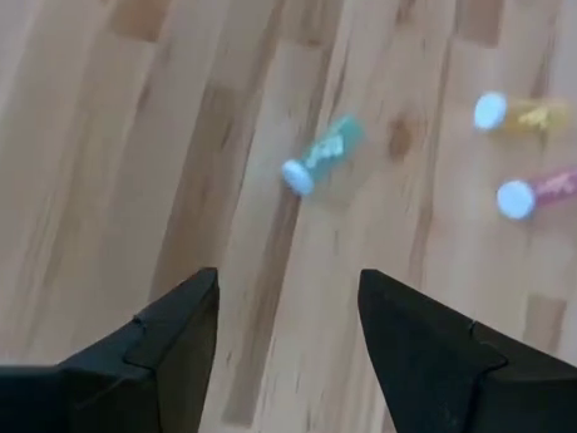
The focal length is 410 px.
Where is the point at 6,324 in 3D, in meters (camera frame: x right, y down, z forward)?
(-0.183, 0.070, 0.249)

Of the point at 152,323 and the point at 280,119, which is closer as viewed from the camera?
the point at 152,323

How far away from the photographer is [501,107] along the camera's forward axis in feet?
1.003

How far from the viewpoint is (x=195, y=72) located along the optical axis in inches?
11.63

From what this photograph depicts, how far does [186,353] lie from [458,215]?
28.3cm

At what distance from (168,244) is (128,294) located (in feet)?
0.139

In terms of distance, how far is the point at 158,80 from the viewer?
290 millimetres

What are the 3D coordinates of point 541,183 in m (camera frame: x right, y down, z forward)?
(0.189, -0.024, 0.317)

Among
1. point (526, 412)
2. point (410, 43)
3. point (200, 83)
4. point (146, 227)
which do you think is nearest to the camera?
point (526, 412)

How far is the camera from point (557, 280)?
317 mm

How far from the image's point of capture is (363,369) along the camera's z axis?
0.931ft

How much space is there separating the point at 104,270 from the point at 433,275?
23.1 cm

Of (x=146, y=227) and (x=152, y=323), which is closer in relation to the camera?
(x=152, y=323)

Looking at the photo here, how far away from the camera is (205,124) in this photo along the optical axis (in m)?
0.291

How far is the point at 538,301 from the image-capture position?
1.024 feet

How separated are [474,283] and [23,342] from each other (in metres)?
0.315

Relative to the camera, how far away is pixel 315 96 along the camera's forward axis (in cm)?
30.8
